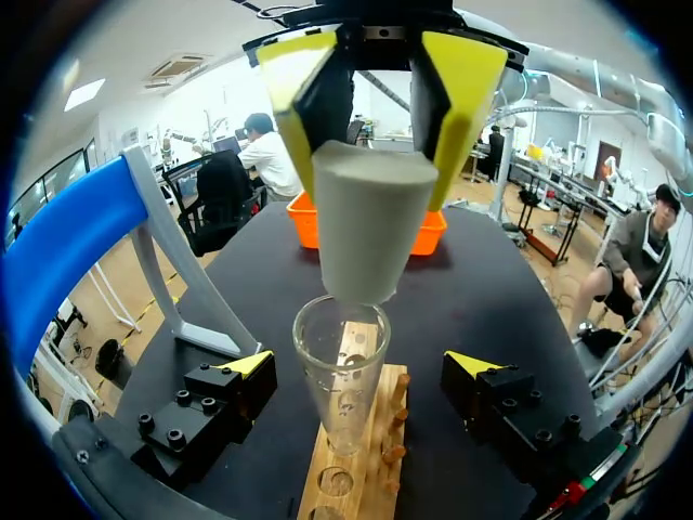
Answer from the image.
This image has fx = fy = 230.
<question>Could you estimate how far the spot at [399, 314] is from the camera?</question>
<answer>0.319 m</answer>
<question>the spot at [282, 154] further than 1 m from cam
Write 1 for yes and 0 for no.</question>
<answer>1</answer>
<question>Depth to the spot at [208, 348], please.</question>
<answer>0.259 m</answer>
